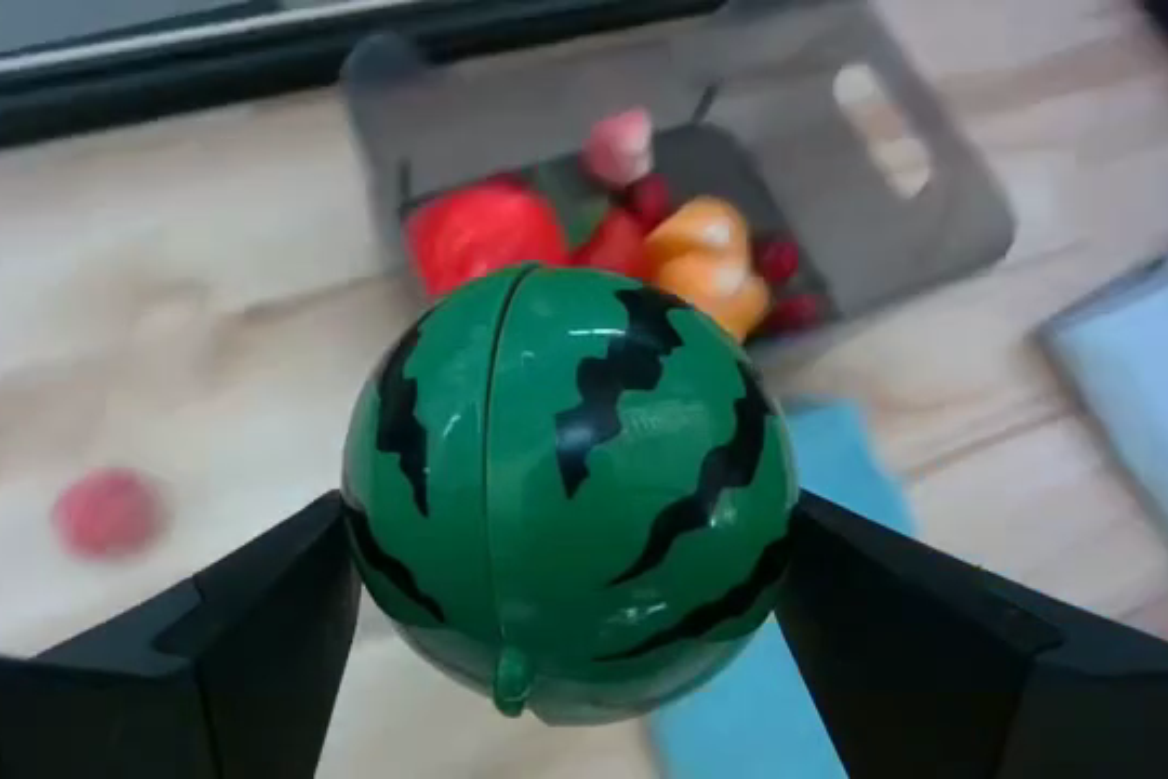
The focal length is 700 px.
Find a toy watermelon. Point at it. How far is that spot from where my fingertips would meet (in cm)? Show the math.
Where the fingertips would meet: at (558, 518), depth ≈ 11.0 cm
Toy watermelon: at (569, 490), depth ≈ 7.6 cm
Forward = object depth - fingertip depth = 7.6 - 11.0 = -3.4 cm
Right of the fingertips ≈ -0.2 cm
Down from the fingertips ≈ -0.9 cm
Straight-line distance = √(forward² + right² + down²) = √((-3.4)² + (-0.2)² + (-0.9)²) = 3.5 cm
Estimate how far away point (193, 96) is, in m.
0.290
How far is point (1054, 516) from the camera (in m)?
0.286
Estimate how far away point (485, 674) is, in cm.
8.4
